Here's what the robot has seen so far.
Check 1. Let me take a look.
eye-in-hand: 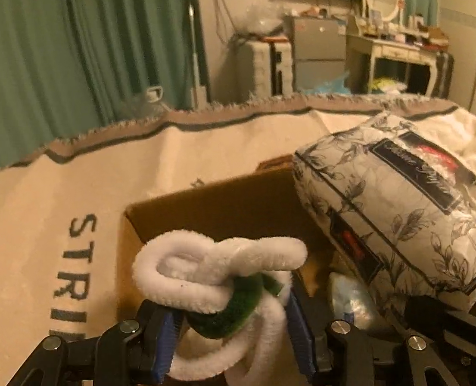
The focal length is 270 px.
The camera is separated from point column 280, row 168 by 17cm.
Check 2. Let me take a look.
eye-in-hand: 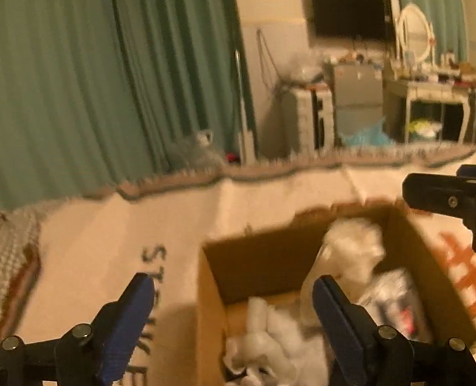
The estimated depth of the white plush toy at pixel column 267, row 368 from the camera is 18cm.
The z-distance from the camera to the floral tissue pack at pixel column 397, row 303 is 19cm.
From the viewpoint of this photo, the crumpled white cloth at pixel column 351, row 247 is 21cm away.
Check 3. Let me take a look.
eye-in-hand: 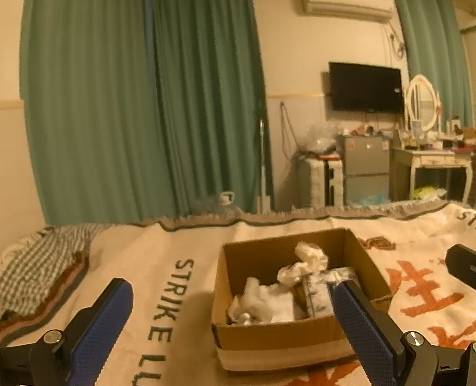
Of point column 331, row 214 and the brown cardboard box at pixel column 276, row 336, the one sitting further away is point column 331, row 214.
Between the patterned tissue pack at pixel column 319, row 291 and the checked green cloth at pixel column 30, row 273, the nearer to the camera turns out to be the patterned tissue pack.
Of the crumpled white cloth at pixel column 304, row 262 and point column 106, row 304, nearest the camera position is point column 106, row 304.
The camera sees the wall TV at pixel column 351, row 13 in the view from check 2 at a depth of 159cm.
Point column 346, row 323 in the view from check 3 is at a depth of 10cm.
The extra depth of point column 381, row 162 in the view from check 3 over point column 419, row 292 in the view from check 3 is 148cm.
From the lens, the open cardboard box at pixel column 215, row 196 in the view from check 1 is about 17cm away.
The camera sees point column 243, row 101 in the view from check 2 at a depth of 201cm.
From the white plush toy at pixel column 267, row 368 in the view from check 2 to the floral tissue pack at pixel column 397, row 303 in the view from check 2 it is 13cm.
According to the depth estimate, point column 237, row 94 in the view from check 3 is 222cm from the camera.
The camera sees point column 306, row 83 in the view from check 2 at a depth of 162cm.
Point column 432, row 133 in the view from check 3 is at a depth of 195cm.
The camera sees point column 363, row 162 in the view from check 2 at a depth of 53cm.
